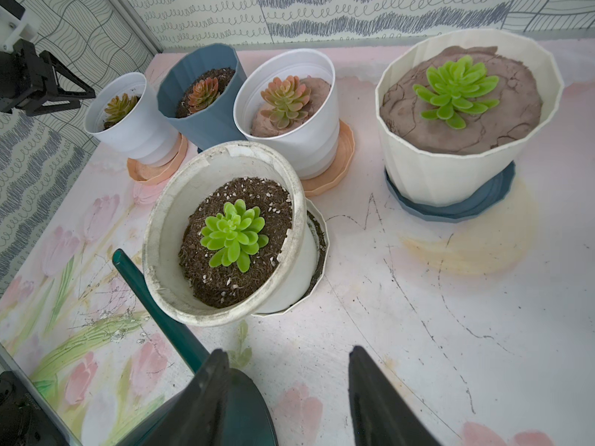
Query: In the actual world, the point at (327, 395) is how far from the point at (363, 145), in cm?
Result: 30.6 centimeters
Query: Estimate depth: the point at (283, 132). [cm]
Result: 30.7 centimeters
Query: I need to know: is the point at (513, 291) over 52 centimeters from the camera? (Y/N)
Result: N
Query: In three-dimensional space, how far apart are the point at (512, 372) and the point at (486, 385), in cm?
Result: 2.6 centimeters
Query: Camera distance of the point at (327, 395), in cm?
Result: 27.9 centimeters
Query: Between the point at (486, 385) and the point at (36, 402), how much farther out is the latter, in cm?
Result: 12.7 centimeters
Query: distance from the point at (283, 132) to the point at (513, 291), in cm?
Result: 29.5 centimeters
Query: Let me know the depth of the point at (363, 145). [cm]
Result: 37.6 centimeters
